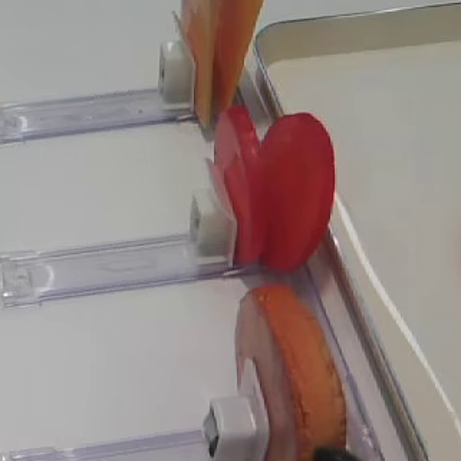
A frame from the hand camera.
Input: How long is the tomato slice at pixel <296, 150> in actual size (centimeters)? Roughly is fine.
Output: 8 cm
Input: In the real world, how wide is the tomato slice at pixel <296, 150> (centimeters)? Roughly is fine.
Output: 3 cm
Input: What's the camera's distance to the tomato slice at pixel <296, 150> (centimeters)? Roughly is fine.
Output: 36 cm
